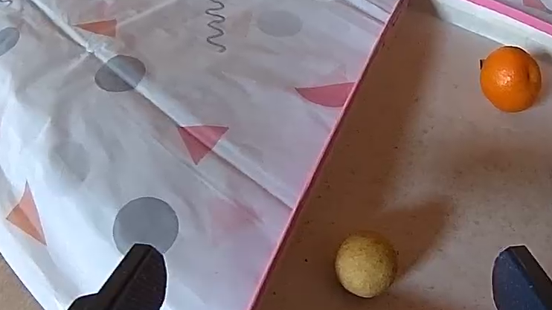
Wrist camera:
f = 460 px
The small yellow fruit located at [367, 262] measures 2.4 cm across.
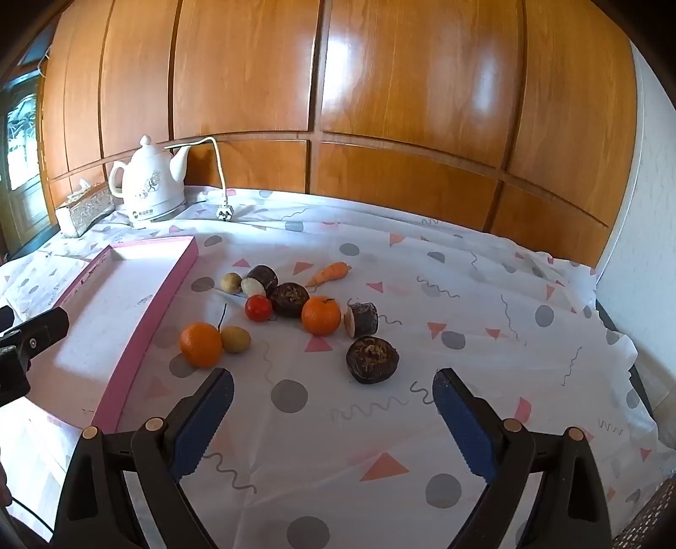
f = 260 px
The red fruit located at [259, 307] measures 2.8 cm across.
